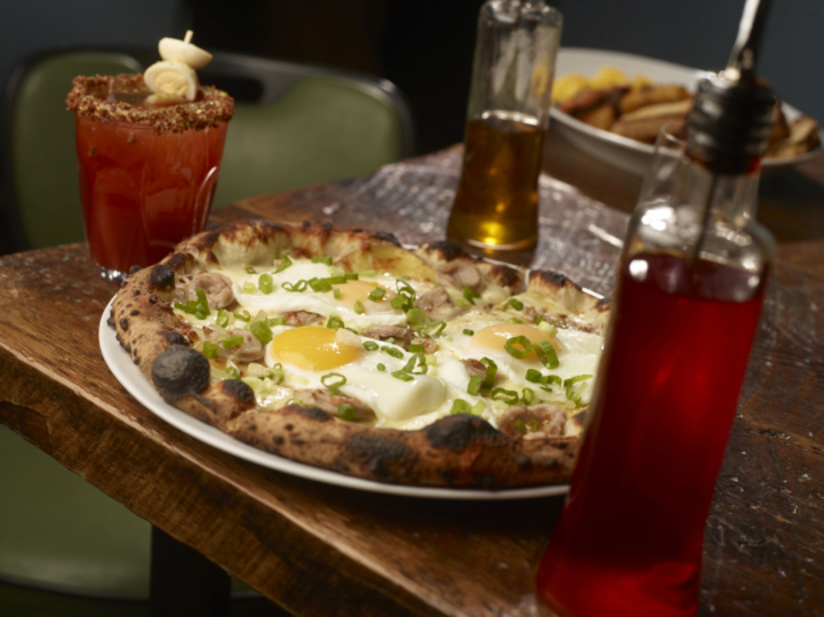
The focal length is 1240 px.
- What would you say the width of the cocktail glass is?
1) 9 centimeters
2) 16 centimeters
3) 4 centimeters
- 1) 9 centimeters
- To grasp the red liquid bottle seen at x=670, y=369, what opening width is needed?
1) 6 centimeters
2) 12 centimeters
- 1) 6 centimeters
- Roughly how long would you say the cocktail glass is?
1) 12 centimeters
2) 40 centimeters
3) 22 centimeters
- 1) 12 centimeters
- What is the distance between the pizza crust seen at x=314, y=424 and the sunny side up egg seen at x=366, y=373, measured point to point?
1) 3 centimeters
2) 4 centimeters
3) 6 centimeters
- 3) 6 centimeters
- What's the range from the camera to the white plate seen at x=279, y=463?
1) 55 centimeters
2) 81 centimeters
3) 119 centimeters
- 1) 55 centimeters
